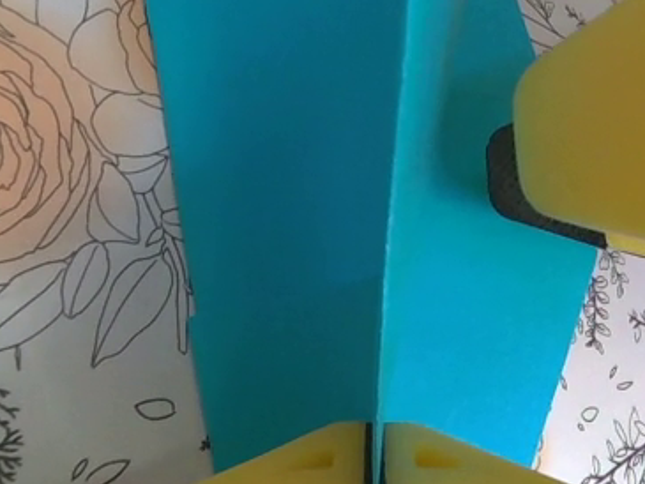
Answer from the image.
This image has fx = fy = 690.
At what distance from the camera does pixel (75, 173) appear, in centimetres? 10.1
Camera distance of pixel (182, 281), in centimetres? 10.5
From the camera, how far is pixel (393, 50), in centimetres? 12.7
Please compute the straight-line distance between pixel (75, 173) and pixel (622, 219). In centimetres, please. 7.5
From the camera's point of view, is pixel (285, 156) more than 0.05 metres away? Yes.
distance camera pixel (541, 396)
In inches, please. 5.3
